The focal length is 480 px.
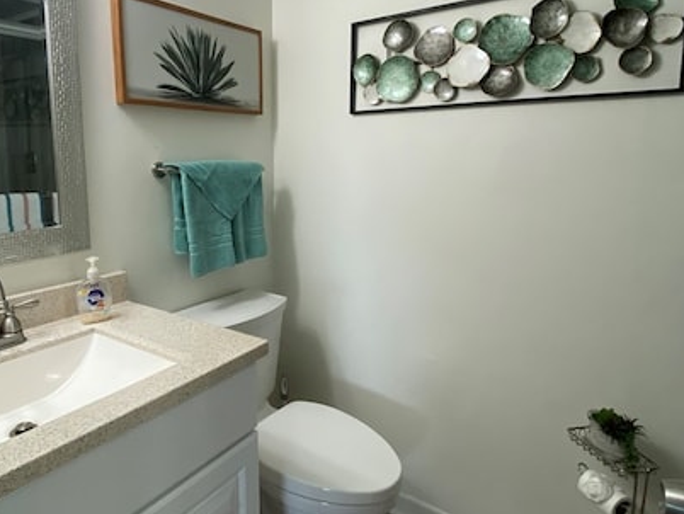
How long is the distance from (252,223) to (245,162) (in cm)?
22

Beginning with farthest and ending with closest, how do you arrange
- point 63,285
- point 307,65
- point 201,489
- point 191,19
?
point 307,65 > point 191,19 > point 63,285 > point 201,489

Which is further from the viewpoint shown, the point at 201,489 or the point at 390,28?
the point at 390,28

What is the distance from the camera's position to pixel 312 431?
151 centimetres

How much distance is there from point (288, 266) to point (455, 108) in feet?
2.92

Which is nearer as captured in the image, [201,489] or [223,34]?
[201,489]

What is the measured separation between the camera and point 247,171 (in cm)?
162

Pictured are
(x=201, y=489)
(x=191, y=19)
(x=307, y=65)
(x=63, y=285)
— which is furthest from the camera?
(x=307, y=65)

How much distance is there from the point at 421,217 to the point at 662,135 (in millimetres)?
672

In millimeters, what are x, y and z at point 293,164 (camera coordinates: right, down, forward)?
(-201, -374, 1851)

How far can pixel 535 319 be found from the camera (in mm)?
1525

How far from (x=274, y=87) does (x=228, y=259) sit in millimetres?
740

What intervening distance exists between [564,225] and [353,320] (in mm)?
793

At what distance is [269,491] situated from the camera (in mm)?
1342

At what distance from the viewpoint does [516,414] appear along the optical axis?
161 centimetres

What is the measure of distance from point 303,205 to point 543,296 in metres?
0.89

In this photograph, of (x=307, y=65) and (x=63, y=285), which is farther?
(x=307, y=65)

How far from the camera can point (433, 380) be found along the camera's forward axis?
5.65ft

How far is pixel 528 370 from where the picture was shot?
5.12 ft

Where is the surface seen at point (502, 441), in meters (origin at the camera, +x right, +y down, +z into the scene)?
(0.50, 0.58, 1.64)

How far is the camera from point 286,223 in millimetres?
1920

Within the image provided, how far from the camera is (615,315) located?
1.43m

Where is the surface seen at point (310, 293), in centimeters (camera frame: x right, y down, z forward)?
(-14, 14, 193)
